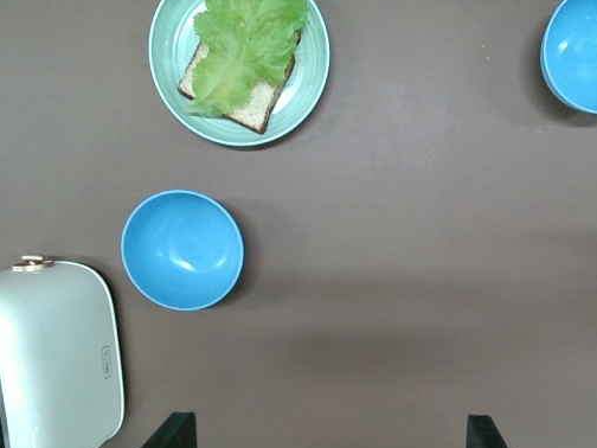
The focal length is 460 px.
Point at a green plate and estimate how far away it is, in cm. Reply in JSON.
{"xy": [173, 39], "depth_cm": 51.0}
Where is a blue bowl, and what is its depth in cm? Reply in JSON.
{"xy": [181, 240], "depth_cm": 54.0}
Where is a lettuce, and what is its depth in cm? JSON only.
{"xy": [252, 18], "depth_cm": 49.6}
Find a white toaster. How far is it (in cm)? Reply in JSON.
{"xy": [52, 394], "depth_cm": 44.5}
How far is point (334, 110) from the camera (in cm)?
53.2
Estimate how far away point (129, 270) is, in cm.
50.4
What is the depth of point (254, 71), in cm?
49.6
